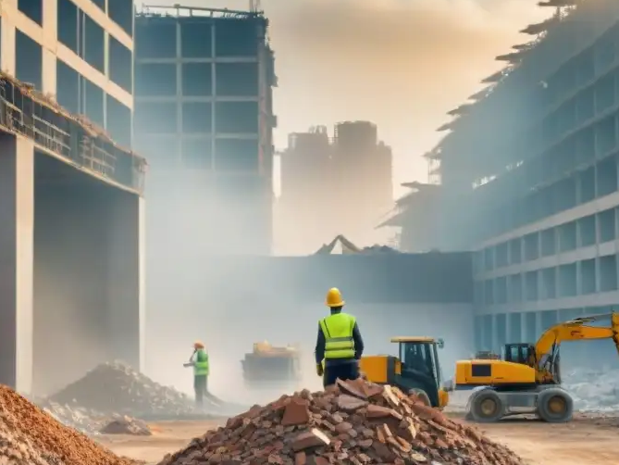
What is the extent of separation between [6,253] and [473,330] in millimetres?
48203

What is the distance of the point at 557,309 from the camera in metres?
61.1

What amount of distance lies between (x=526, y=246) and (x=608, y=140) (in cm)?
1073

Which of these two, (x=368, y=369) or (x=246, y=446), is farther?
(x=368, y=369)

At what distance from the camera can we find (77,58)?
41.6m

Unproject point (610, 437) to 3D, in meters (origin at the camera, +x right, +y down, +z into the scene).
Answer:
(6.59, 4.49, 25.40)

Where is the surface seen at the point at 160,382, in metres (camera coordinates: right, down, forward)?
(-7.28, 7.31, 57.18)

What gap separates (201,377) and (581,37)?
3381 cm

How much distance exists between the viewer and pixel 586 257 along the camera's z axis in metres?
56.8

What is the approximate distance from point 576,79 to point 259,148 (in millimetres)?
21641

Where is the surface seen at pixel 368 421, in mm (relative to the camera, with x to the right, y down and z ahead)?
(642, 2053, 12639)

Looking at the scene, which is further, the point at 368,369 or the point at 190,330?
the point at 190,330

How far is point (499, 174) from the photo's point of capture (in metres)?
78.9

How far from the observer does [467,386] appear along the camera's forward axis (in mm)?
29968

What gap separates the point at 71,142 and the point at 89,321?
831 centimetres

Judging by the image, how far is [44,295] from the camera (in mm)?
39749

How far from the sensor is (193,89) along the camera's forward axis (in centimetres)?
7437

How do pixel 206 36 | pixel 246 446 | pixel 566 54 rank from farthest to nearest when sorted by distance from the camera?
pixel 206 36 > pixel 566 54 > pixel 246 446

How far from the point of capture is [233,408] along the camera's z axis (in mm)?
36603

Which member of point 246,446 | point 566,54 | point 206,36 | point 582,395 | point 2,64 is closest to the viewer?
point 246,446

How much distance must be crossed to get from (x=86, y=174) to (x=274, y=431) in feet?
79.6

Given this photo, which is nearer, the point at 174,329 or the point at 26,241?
the point at 26,241

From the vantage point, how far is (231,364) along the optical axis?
67438 millimetres
